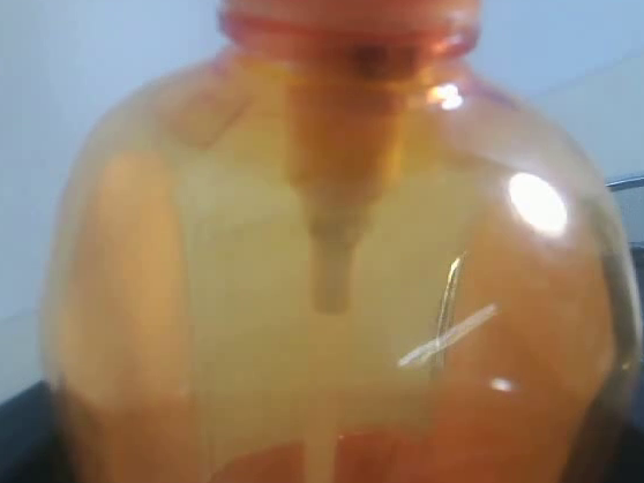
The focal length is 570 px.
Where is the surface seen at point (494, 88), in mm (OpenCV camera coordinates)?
(162, -144, 530)

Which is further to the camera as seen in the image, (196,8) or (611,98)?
(611,98)

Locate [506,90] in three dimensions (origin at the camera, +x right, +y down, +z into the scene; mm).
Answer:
(175, -144, 536)

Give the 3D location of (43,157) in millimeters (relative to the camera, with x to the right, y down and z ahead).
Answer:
(-207, -63, 424)

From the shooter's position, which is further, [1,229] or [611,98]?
[611,98]

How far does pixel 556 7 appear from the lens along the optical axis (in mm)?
510

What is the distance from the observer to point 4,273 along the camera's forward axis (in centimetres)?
45.8

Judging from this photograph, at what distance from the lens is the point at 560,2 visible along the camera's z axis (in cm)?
50.9

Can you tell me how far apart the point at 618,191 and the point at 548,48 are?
0.308 metres

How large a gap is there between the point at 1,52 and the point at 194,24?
130 millimetres

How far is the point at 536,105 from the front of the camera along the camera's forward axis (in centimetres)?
54.7

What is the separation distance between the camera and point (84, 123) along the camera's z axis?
1.386ft

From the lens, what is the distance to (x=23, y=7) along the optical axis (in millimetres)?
372

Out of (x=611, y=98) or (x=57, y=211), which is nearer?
(x=57, y=211)

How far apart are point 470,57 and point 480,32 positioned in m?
0.022

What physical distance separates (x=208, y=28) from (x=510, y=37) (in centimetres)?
27.4

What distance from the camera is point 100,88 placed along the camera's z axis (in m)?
0.415

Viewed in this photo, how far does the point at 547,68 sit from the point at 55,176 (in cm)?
45.0

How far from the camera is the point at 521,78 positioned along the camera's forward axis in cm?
54.1

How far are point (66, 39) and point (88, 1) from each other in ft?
0.100

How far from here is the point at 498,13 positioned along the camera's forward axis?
1.622 ft
